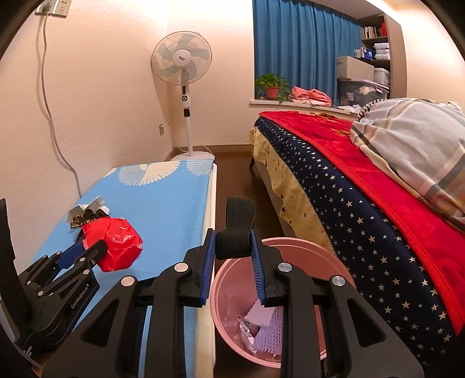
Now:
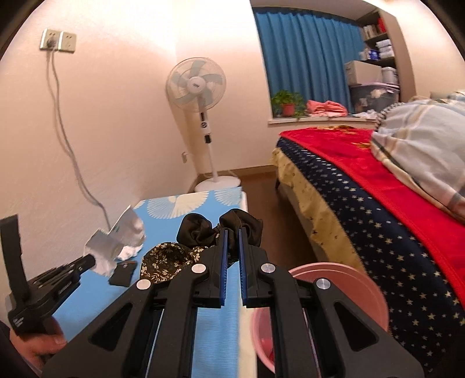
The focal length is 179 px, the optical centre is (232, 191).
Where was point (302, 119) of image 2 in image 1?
[284, 103]
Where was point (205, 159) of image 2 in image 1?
[182, 133]
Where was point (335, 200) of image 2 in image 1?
[307, 177]
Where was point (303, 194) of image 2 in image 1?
[276, 171]
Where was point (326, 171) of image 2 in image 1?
[300, 149]
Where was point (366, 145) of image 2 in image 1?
[346, 133]
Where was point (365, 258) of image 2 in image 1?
[334, 238]
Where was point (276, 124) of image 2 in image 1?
[258, 105]
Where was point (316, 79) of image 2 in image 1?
[305, 67]
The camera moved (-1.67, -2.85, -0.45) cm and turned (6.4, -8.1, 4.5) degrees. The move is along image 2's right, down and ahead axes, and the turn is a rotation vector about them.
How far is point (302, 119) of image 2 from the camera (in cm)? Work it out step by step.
Match in image 1: (284, 103)
Lens distortion: too large to triangulate
Depth ≈ 148.6 cm
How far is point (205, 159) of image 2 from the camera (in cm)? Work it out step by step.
Match in image 1: (182, 133)
Lens distortion: small
Corrected for the turn = (182, 133) rotated by (-6.4, 8.1, -4.5) degrees = (206, 159)
Shift in x = 206 - 205 = 1 px, too small to triangulate
Depth ≈ 165.9 cm
